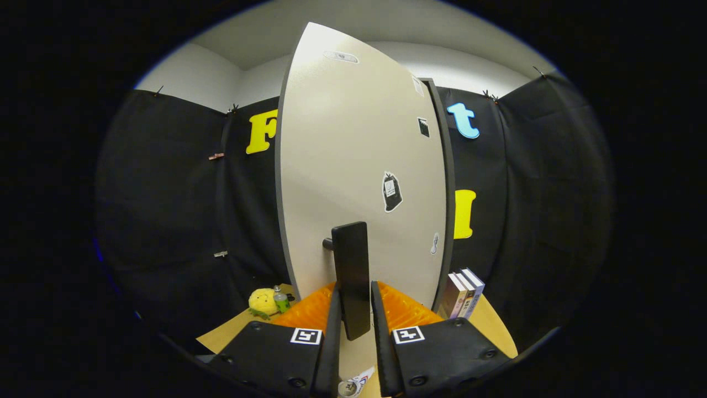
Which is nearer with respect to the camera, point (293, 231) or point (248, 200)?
point (293, 231)

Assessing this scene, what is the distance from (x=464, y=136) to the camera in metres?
0.714

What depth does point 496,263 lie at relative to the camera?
0.744 m

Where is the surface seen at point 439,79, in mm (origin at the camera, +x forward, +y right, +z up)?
(705, 469, 832)

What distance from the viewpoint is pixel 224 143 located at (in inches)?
29.67

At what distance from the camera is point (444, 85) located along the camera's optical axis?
0.706 meters

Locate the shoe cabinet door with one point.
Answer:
[354,166]

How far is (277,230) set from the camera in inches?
30.82

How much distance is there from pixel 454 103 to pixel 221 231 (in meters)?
1.444

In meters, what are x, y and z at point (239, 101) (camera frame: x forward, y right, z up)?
(0.810, -0.788, 0.798)

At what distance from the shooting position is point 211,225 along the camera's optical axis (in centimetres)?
69.5

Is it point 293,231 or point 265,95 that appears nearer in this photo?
point 293,231

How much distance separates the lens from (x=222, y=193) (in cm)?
75.4

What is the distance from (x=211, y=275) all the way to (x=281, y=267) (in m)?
0.406

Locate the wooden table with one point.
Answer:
[221,334]

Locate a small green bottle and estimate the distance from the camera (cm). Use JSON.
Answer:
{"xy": [281, 301], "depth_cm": 52.9}

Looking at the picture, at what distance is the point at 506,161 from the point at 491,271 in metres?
0.705

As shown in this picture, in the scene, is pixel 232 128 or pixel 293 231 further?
pixel 232 128

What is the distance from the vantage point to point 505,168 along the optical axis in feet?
2.290

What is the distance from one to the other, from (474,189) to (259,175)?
1.038 meters
